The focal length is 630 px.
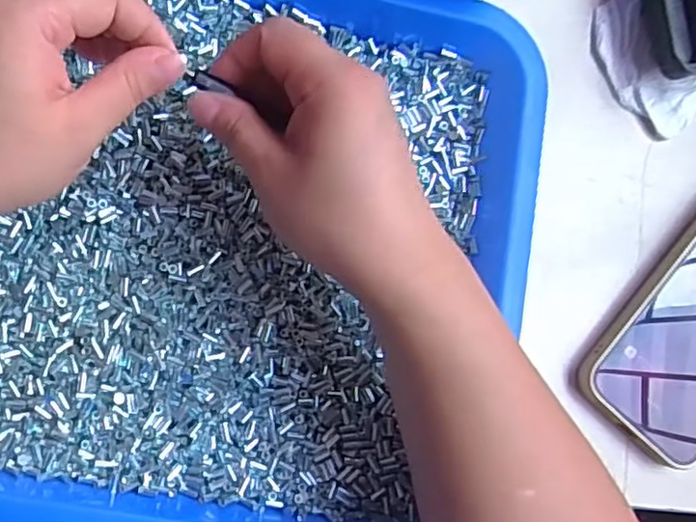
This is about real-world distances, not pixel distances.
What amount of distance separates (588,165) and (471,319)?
205mm

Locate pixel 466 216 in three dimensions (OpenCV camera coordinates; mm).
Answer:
(62, -24, 363)

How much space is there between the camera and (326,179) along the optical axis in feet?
0.773

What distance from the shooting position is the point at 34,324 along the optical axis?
0.903 feet

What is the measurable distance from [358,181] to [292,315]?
0.105 metres

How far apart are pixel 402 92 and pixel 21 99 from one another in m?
0.217

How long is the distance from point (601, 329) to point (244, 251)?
0.215 metres

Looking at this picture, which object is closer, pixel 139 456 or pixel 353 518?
pixel 139 456

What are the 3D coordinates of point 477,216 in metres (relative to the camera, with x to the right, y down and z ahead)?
(0.068, -0.024, 0.362)

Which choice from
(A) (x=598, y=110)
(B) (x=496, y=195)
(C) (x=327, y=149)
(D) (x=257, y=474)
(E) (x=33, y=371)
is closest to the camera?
(C) (x=327, y=149)

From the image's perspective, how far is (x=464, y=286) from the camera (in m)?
0.263

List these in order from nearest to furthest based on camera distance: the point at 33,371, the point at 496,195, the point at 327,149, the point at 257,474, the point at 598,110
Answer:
the point at 327,149, the point at 33,371, the point at 257,474, the point at 496,195, the point at 598,110

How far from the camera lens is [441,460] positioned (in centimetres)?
26.9

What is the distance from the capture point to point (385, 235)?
0.241 meters

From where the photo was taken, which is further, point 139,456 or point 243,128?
point 139,456

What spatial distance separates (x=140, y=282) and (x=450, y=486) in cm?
16.6

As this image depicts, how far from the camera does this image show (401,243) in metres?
0.245

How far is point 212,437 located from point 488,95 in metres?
0.241

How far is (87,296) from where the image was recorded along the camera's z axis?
0.929 feet

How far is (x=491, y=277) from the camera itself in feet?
1.134

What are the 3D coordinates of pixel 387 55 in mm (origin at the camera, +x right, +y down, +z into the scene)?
(20, -115, 366)

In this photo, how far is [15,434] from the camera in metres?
0.277
